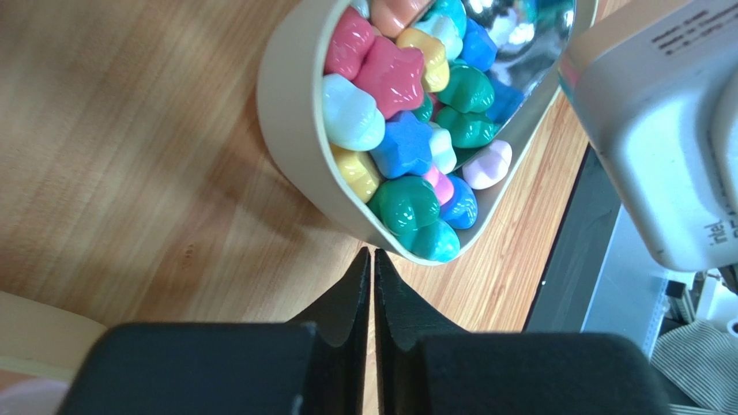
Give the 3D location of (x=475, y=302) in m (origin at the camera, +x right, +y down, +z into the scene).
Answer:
(0.067, 0.060, 0.246)

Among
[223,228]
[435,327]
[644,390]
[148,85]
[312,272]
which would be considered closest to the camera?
[644,390]

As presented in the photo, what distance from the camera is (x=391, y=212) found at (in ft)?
0.401

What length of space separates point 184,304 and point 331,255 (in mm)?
59

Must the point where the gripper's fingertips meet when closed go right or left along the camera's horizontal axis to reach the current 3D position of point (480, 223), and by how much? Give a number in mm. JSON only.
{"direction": "right", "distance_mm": 43}

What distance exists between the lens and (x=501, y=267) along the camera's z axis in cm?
26.1

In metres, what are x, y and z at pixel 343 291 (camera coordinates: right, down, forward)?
(-0.008, 0.022, 0.100)

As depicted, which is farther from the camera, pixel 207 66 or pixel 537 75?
pixel 537 75

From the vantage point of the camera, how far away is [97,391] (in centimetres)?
3.0

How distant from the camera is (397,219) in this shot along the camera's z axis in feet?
0.401

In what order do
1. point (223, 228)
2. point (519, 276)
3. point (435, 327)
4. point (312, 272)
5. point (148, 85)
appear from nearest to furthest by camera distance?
point (435, 327)
point (148, 85)
point (223, 228)
point (312, 272)
point (519, 276)

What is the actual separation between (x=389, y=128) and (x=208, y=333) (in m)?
0.100

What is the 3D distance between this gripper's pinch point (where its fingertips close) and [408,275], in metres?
0.053

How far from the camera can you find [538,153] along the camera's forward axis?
271 millimetres

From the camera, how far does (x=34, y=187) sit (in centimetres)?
9.4

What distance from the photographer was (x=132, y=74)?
0.339 ft

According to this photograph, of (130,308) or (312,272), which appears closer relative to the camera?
(130,308)

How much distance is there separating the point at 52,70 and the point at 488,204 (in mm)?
144

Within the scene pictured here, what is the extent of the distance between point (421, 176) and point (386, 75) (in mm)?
36

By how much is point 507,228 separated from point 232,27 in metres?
0.207

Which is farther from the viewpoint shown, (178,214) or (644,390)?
(178,214)

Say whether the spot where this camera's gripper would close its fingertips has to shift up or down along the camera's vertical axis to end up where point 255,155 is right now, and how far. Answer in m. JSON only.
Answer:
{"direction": "up", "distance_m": 0.038}

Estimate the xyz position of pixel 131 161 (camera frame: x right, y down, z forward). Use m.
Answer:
(-0.070, -0.014, 0.107)

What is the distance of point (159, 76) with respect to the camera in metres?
0.108

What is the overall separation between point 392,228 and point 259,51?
0.075 meters

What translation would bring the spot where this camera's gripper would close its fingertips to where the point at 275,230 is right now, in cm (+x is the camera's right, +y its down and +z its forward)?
(-3.6, -1.2, -0.9)

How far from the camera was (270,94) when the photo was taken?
4.19 inches
